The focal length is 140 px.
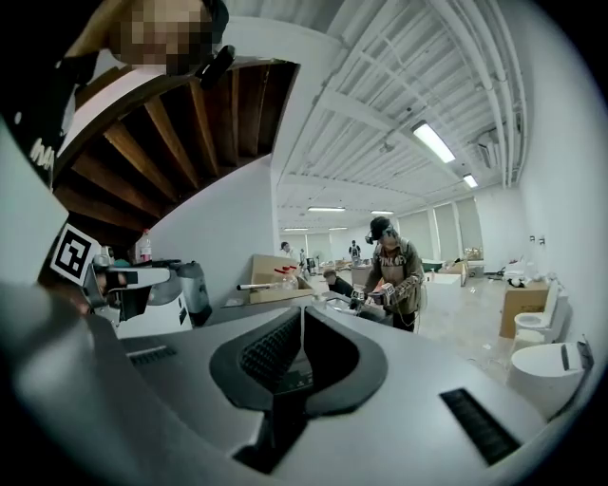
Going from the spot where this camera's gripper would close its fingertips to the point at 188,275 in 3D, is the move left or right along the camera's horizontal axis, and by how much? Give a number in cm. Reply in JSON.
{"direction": "left", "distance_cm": 91.5}

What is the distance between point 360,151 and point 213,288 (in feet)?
9.218

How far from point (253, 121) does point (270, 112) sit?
0.228m

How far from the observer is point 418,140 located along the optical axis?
1.454 metres

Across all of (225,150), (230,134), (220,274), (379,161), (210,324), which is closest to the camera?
(210,324)

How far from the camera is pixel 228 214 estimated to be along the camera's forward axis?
5.139 feet

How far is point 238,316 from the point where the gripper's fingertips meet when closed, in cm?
63.2

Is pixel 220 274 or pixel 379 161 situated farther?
pixel 379 161

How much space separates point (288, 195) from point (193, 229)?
8.111 feet

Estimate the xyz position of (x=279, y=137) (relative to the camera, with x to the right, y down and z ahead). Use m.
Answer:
(-0.273, -1.104, 1.339)

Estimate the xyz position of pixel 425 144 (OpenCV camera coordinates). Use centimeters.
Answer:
(180.9, -142.9, 153.5)

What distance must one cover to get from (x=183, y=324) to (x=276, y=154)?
1869 mm

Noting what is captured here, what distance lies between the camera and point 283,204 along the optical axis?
4.165 metres

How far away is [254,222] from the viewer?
1.703 meters

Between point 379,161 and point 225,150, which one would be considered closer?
point 225,150

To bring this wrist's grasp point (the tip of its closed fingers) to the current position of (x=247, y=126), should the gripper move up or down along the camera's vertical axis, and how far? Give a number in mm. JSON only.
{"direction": "up", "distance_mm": 1172}

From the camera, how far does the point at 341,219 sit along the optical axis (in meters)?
4.848

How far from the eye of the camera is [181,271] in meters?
0.902

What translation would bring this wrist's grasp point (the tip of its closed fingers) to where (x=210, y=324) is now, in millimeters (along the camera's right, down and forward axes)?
(-386, 300, 372)

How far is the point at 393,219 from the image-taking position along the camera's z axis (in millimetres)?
5021

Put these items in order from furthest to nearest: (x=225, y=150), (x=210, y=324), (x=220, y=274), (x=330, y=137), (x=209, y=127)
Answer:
1. (x=330, y=137)
2. (x=220, y=274)
3. (x=225, y=150)
4. (x=209, y=127)
5. (x=210, y=324)

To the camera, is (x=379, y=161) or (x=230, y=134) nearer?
(x=230, y=134)

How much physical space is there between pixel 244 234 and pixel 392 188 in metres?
3.868

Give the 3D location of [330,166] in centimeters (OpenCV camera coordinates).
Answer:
(46.0, -134.2, 244.6)

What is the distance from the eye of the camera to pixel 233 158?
4.641 ft

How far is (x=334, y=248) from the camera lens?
579.2 cm

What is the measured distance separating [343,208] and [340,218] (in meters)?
0.705
